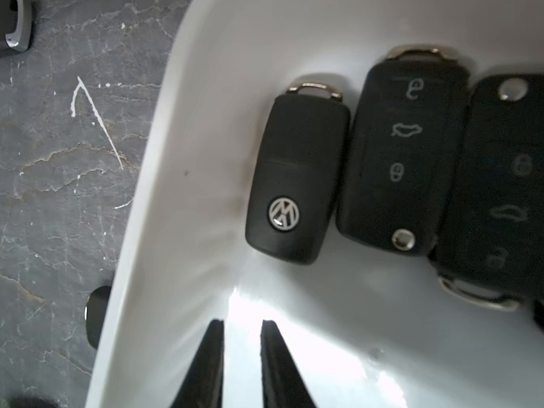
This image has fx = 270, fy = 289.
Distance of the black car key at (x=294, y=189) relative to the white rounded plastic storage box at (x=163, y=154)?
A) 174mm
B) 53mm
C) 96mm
B
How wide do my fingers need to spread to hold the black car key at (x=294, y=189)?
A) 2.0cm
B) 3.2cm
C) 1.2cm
B
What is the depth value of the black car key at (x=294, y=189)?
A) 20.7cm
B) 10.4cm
B
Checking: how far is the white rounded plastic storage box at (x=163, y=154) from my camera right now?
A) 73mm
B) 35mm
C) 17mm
A
